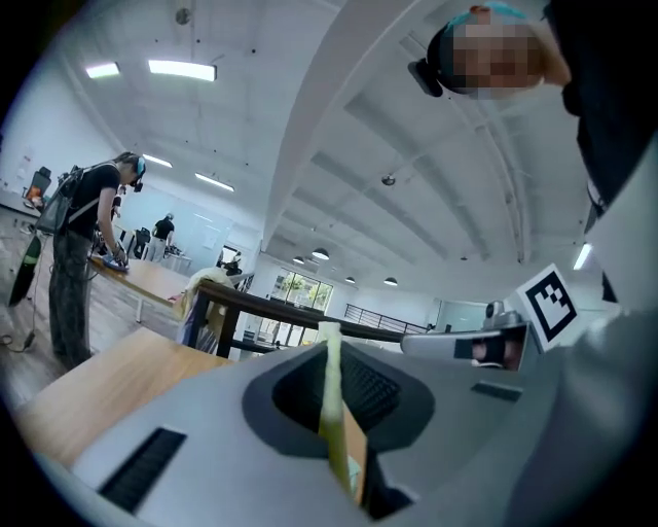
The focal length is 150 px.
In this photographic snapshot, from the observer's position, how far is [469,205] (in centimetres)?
239.1

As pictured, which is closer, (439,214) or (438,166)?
(438,166)

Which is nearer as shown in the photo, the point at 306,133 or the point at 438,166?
the point at 306,133

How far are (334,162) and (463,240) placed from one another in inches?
147.38

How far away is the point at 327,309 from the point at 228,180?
600.3 cm

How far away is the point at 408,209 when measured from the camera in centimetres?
327.9

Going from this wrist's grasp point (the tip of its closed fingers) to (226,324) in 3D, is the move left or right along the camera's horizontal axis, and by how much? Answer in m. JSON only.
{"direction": "left", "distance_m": 0.455}

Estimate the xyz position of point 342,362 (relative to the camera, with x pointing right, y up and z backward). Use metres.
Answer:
(0.010, -0.066, -0.096)

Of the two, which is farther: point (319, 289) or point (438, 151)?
point (319, 289)

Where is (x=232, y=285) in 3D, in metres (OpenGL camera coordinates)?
(-0.467, -0.100, -0.688)

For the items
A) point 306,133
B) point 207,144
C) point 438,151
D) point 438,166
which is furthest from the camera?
point 207,144

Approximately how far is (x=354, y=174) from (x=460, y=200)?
2.211 meters

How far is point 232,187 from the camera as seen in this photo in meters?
3.276

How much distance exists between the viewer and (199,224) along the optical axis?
3.647 metres

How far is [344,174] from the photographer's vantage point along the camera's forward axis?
297.1 cm

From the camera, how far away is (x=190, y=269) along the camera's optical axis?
331.9cm

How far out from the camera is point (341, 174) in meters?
2.953

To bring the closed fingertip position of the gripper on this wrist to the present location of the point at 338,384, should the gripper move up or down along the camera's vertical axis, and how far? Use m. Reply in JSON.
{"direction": "down", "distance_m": 0.029}

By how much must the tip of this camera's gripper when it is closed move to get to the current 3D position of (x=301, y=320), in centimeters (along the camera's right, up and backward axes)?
(-13.9, -21.8, -61.9)

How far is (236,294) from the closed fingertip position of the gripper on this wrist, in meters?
0.650

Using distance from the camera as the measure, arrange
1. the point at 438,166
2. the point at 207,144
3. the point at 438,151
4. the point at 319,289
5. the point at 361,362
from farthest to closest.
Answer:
the point at 319,289 > the point at 207,144 > the point at 438,166 > the point at 438,151 > the point at 361,362

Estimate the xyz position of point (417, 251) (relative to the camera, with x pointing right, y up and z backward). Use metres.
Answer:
(2.911, 0.439, -4.665)

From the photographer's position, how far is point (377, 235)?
457.7 centimetres

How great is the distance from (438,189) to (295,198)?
338.0 cm

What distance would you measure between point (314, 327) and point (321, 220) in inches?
169.31

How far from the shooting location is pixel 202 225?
3682 millimetres

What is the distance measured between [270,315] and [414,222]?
4.125 metres
